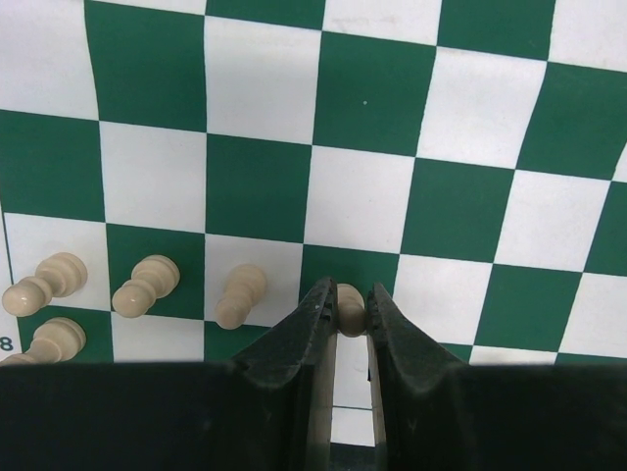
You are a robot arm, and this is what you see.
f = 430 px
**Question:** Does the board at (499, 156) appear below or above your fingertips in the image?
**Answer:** above

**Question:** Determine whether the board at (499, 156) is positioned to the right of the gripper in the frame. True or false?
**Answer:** true

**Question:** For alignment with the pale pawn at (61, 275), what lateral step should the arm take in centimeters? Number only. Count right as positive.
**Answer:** -10.6

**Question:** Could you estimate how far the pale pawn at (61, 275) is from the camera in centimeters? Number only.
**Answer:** 15.3

